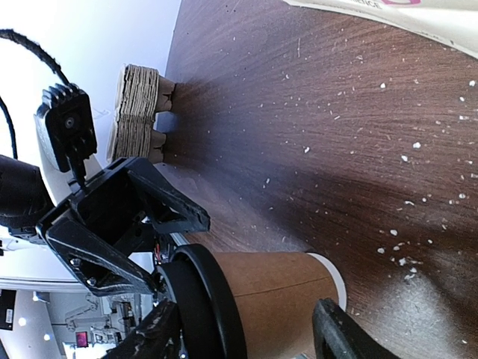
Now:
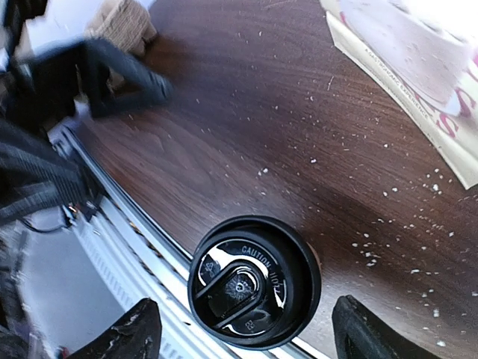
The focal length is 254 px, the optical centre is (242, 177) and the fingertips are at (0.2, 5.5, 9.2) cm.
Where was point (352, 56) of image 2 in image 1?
[309, 4]
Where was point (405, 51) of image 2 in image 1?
out of view
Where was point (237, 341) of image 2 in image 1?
out of view
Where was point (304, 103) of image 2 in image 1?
[282, 86]
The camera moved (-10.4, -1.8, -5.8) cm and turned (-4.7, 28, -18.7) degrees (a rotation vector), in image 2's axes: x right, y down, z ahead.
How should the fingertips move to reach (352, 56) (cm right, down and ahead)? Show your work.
Same point in image 1: (309, 4)
Lens distortion: significant, but it mostly cancels in the depth
Without the rotation = (309, 4) rotated by (4.7, -28, 18.7) degrees = (241, -5)
Parallax in x = 241 − 352 = -111 px
Pixels from centre = 241 − 242 = -1 px
Depth = (focal length × move right − pixels from centre × move ahead) ÷ parallax = (254 × (-10.4) − (-1) × (-5.8)) ÷ (-111) = (-2641.6 − 5.8) ÷ (-111) = -2647.4 ÷ (-111) = 23.9 cm
Right of the camera ≈ 12.1 cm
Down from the camera ≈ -13.2 cm
From the fingertips = (right, down, depth) − fingertips = (12.1, -13.2, 23.9) − (0.2, 5.5, 9.2) = (11.9, -18.7, 14.7) cm
Between the fingers? no
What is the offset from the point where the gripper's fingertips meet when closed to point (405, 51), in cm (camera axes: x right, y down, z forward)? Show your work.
Same point in image 1: out of view, so can't triangulate
Depth by eye ≈ 12.3 cm
Right of the camera ≈ 10.2 cm
Down from the camera ≈ -7.9 cm
From the fingertips = (right, down, depth) − fingertips = (10.2, -7.9, 12.3) − (0.2, 5.5, 9.2) = (10.0, -13.4, 3.1) cm
Between the fingers? no
